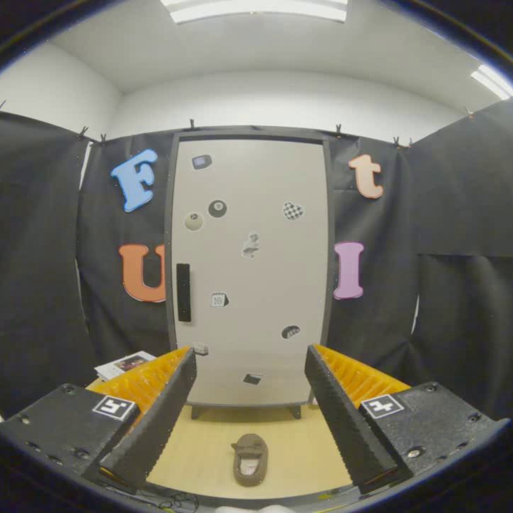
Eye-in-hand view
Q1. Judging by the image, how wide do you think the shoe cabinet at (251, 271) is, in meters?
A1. roughly 0.358 m

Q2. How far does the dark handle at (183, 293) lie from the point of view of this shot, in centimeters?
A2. Approximately 51.9 cm.

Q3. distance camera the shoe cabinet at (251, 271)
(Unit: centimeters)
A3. It's roughly 52.2 cm from the lens.

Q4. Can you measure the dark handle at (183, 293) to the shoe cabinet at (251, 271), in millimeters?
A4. Best guess: 167 mm.

